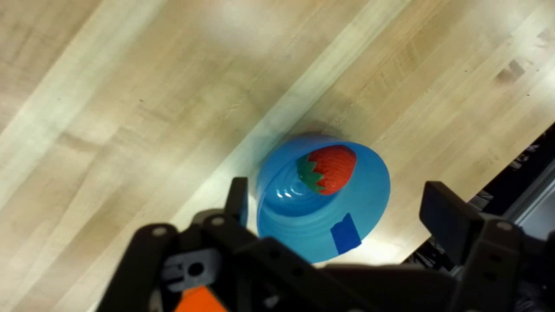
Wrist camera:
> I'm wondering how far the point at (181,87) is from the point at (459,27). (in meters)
About 0.248 meters, straight-line.
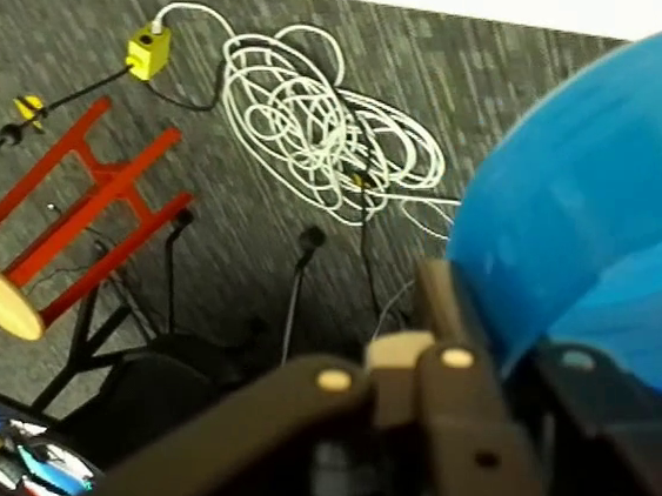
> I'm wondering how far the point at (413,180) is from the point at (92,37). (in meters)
About 1.079 meters, straight-line.
